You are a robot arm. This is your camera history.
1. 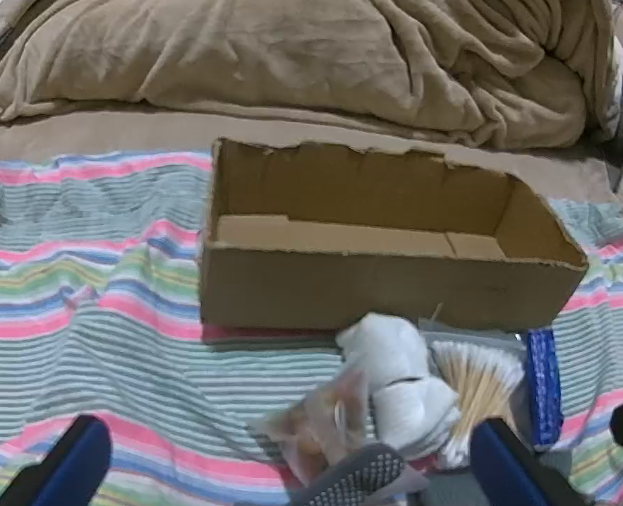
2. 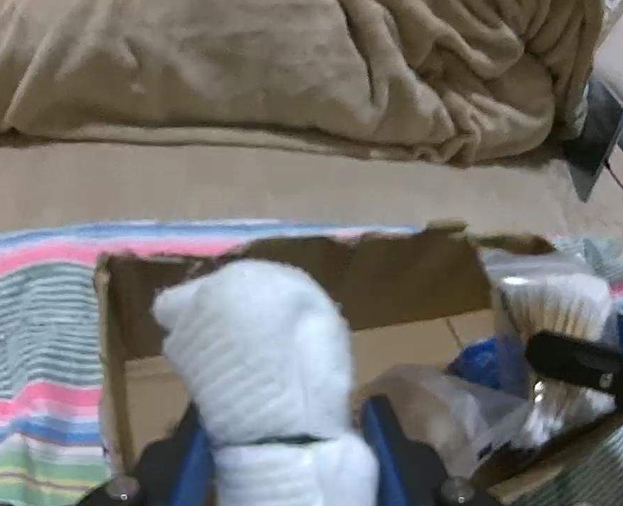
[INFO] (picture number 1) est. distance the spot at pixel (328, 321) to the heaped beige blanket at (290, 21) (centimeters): 38.6
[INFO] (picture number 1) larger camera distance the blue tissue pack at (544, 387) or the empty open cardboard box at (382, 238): empty open cardboard box
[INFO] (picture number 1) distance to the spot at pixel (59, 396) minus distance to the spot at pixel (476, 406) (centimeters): -4.4
